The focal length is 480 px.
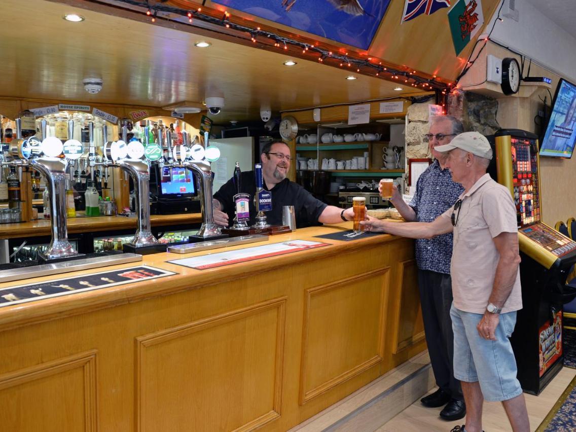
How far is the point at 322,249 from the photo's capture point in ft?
8.08

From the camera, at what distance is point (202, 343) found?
6.36ft

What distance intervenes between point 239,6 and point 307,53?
2.67 feet

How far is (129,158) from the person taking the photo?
232 centimetres

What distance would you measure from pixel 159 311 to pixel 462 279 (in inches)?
60.4

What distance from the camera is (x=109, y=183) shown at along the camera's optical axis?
595cm

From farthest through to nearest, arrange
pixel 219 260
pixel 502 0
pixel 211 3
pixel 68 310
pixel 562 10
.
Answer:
1. pixel 562 10
2. pixel 502 0
3. pixel 211 3
4. pixel 219 260
5. pixel 68 310

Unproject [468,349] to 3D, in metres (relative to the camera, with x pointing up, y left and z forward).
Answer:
(-0.71, -0.96, 2.60)

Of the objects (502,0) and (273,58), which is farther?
(502,0)

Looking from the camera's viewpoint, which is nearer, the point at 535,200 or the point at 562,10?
the point at 535,200

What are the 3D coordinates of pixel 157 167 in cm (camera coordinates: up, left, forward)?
(61, 162, 597)

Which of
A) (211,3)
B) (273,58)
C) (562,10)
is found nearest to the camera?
(211,3)

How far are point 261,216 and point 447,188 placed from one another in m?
1.13

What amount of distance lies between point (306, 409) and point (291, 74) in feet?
8.72

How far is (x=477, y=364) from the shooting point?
2484 millimetres

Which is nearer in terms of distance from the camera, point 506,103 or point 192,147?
point 192,147

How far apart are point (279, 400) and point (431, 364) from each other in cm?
142

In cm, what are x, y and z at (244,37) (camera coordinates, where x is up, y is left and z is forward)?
(108, 26, 293)

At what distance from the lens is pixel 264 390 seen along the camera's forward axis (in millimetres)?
2248

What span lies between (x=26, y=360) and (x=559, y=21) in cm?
631

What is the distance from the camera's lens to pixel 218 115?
23.7 feet

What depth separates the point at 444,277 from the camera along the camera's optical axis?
296 centimetres

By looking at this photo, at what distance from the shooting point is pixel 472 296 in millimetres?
2438
